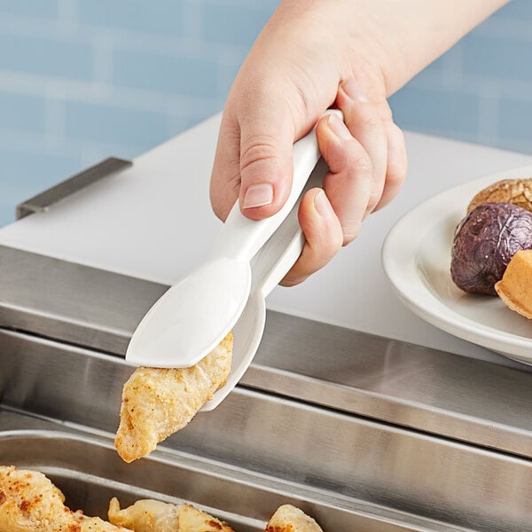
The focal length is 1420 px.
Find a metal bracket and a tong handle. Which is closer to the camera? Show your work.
Metal bracket: pixel (71, 186), depth ≈ 102.7 cm
Tong handle: pixel (261, 230), depth ≈ 72.4 cm
Depths: 72.4 < 102.7
Closer to the camera: tong handle
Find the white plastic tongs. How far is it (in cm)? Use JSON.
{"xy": [230, 285], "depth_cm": 68.3}
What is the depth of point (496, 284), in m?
0.790
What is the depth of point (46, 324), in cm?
82.3
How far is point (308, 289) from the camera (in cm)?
88.7
